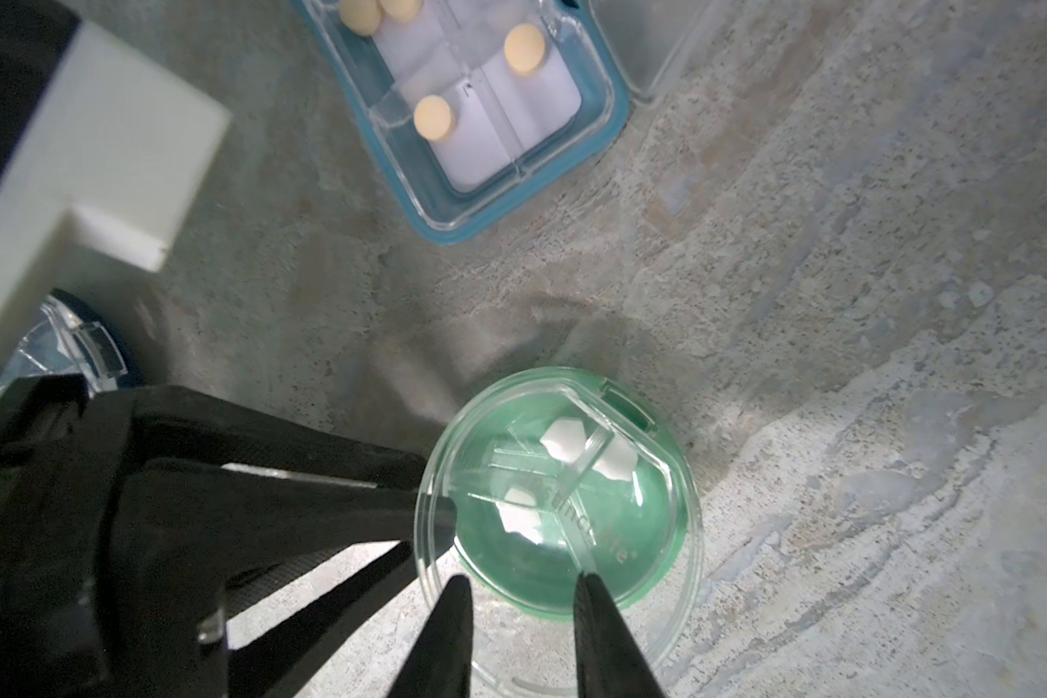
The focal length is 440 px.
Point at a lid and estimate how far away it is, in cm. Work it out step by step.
Position in the image: (561, 473)
Edge pixels: (436, 447), (642, 599)
Apparent span = √((642 - 436)² + (599 - 447)²) = 256 px
Actual span ≈ 7.8 cm
Distance from the camera = focal length · actual span / apparent span = 440 · 7.8 / 256 = 13.4 cm
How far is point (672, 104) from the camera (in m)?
0.132
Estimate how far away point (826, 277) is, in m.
0.134
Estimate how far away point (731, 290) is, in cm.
13.8
